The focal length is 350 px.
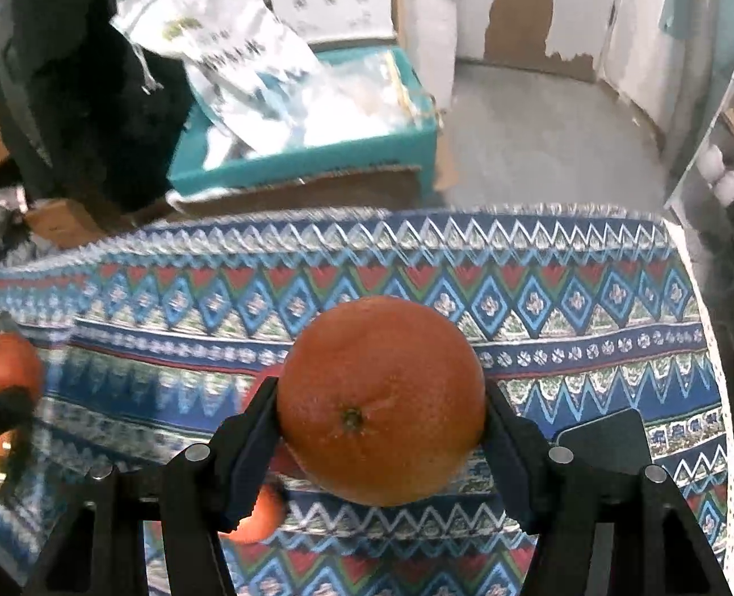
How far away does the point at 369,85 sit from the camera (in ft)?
1.236

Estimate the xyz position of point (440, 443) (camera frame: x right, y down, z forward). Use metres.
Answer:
(0.020, 0.039, 0.088)

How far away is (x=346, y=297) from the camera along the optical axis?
26.1cm

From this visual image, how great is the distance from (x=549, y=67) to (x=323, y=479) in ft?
5.743

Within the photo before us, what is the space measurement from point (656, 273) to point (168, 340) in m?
0.417

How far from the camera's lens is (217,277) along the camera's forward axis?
0.899 ft

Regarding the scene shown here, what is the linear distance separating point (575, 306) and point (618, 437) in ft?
0.351

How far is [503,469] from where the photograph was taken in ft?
0.261

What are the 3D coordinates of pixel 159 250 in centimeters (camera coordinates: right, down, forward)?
(-19.1, -4.4, 28.0)

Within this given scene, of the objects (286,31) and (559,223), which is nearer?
(559,223)

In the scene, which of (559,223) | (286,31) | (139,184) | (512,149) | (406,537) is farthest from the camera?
(512,149)

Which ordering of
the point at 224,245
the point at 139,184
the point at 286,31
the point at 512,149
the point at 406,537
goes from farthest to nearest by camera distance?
the point at 512,149
the point at 139,184
the point at 286,31
the point at 224,245
the point at 406,537

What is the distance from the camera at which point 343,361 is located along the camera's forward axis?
0.092 metres

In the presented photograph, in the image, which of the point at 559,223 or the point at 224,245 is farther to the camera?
the point at 224,245

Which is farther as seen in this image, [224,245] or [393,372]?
[224,245]

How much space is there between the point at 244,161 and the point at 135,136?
33.4 centimetres

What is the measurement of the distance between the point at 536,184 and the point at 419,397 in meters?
0.919

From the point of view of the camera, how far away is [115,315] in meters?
0.256

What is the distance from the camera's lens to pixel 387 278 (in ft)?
0.849

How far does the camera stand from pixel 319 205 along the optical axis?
457 millimetres

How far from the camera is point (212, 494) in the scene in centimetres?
6.5

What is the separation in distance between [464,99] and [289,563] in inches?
51.52

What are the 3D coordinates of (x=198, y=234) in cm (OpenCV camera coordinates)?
(-15.0, -5.6, 28.4)
